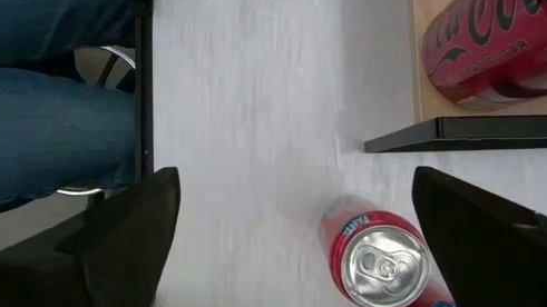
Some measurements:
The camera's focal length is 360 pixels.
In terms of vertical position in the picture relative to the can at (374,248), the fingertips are further up.
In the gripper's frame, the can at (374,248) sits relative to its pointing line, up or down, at 9.7 centimeters down.
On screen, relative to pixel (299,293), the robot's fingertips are higher.
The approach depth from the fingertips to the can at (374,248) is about 9.0 centimeters.
